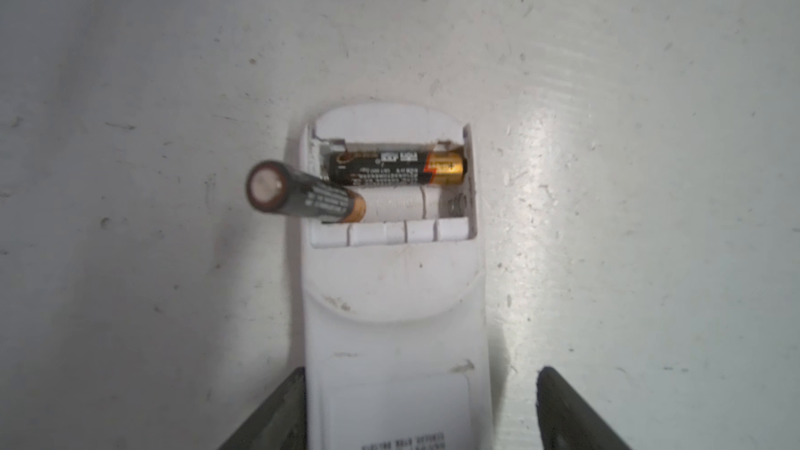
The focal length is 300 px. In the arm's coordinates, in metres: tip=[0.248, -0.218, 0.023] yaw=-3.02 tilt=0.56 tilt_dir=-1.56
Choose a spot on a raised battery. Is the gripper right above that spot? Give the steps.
Raised battery: pixel (300, 196)
Spot straight below the gripper: (419, 386)
Offset right in the picture ~ -0.026 m
Offset up in the picture ~ 0.050 m
Picture right, in the arm's axes = (cos(yaw), sin(yaw)) = (cos(-3.02), sin(-3.02)) = (-0.993, -0.121)
Picture up, in the arm's axes = (-sin(yaw), cos(yaw)) = (0.121, -0.993)
Move = offset right * picture right + offset up * picture up = -0.026 * (-0.993, -0.121) + 0.050 * (0.121, -0.993) = (0.032, -0.047) m
New position = tip + move = (0.248, -0.218) + (0.032, -0.047) = (0.280, -0.265) m
Distance to move = sqrt(0.032**2 + (-0.047)**2) = 0.057 m
Lined up (within 0.02 m)? 0.057 >= 0.02, so no
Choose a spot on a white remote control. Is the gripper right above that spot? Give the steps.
White remote control: pixel (394, 311)
Spot straight below the gripper: (419, 386)
Offset right in the picture ~ -0.007 m
Offset up in the picture ~ 0.023 m
Picture right, in the arm's axes = (cos(yaw), sin(yaw)) = (cos(-3.02), sin(-3.02)) = (-0.993, -0.121)
Picture up, in the arm's axes = (-sin(yaw), cos(yaw)) = (0.121, -0.993)
Move = offset right * picture right + offset up * picture up = -0.007 * (-0.993, -0.121) + 0.023 * (0.121, -0.993) = (0.010, -0.022) m
New position = tip + move = (0.248, -0.218) + (0.010, -0.022) = (0.258, -0.240) m
Distance to move = sqrt(0.010**2 + (-0.022)**2) = 0.024 m
Lined up (within 0.02 m)? 0.024 >= 0.02, so no
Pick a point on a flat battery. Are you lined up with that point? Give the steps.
Flat battery: pixel (394, 168)
Spot straight below the gripper: (419, 386)
Offset right in the picture ~ -0.007 m
Offset up in the picture ~ 0.062 m
Picture right, in the arm's axes = (cos(yaw), sin(yaw)) = (cos(-3.02), sin(-3.02)) = (-0.993, -0.121)
Picture up, in the arm's axes = (-sin(yaw), cos(yaw)) = (0.121, -0.993)
Move = offset right * picture right + offset up * picture up = -0.007 * (-0.993, -0.121) + 0.062 * (0.121, -0.993) = (0.014, -0.061) m
New position = tip + move = (0.248, -0.218) + (0.014, -0.061) = (0.262, -0.279) m
Distance to move = sqrt(0.014**2 + (-0.061)**2) = 0.063 m
Lined up (within 0.02 m)? 0.063 >= 0.02, so no
